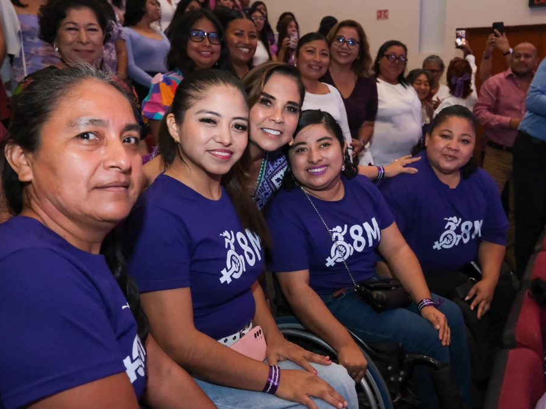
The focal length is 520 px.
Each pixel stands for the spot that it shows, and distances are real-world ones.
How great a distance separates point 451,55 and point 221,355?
7352 mm

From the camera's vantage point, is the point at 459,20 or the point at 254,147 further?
the point at 459,20

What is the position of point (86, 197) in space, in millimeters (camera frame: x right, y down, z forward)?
(-329, -12, 924)

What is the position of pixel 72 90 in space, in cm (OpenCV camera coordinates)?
(-36, -21, 95)

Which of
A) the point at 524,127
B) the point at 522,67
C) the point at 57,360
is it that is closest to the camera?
the point at 57,360

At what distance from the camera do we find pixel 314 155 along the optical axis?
2.08 meters

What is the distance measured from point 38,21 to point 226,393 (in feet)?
6.64

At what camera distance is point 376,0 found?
800 centimetres

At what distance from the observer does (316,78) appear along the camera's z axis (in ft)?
9.87

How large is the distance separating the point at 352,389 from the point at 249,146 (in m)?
0.94

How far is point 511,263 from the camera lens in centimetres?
403

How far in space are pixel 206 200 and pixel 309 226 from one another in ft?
1.96

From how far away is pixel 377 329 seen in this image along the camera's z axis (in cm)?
195

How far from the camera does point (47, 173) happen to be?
92cm

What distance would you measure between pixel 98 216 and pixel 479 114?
14.0ft

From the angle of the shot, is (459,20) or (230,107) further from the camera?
(459,20)

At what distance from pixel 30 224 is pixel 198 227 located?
0.60 meters

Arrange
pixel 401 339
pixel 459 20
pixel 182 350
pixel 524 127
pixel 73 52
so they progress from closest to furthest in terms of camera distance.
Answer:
pixel 182 350 → pixel 401 339 → pixel 73 52 → pixel 524 127 → pixel 459 20

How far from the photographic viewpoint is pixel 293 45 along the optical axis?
4507 mm

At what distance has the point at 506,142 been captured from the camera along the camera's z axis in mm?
4338

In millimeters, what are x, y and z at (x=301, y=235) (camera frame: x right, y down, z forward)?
(110, 119, 2002)

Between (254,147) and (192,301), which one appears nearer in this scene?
(192,301)

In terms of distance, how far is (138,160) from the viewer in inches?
41.3
